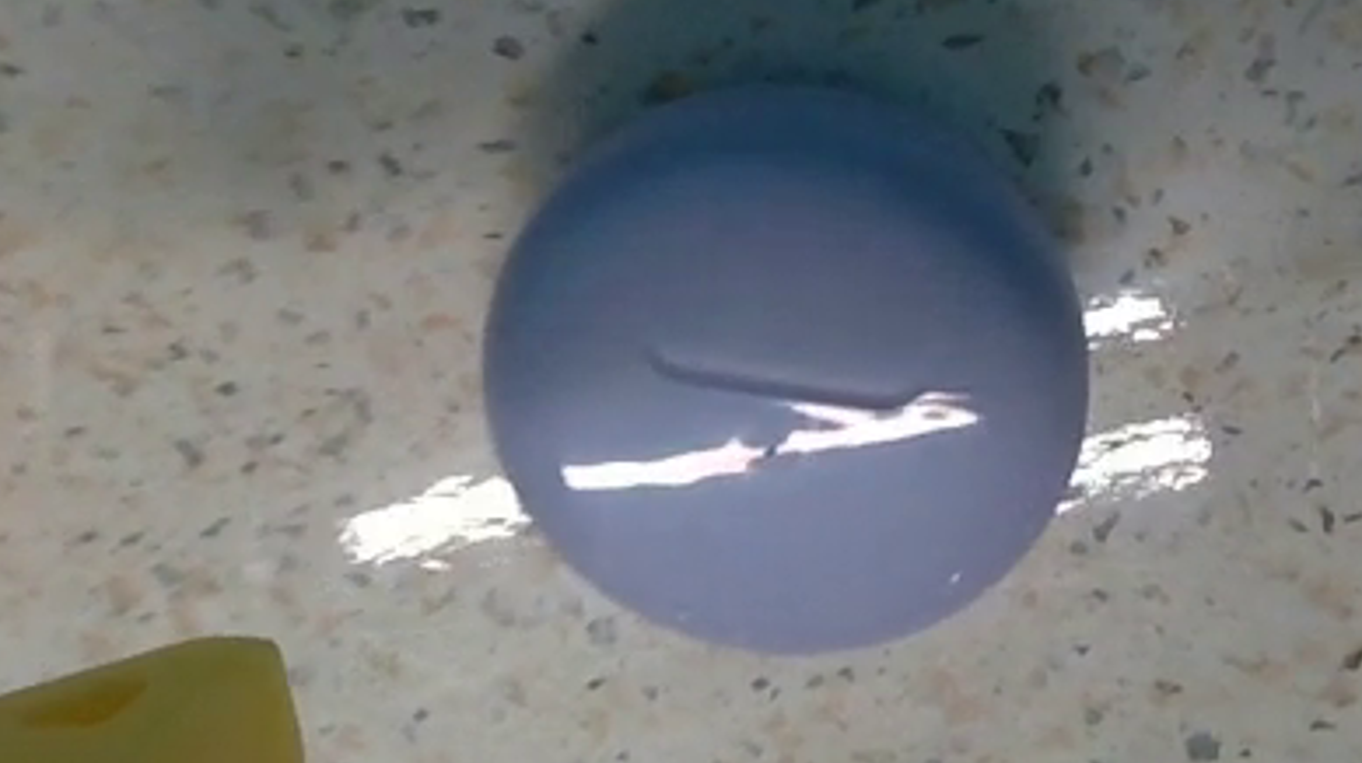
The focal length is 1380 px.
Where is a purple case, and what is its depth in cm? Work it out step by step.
Pixel: (786, 365)
Opposite edges: (484, 369), (1087, 369)
Size in the image = 1087 - 484 = 603 px
Physical size ≈ 4.8 cm
Depth = focal length · physical size / size in the image = 1380 · 4.8 / 603 = 11.0 cm
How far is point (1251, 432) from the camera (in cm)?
12.5
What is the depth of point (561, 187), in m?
0.110
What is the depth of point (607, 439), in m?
0.108
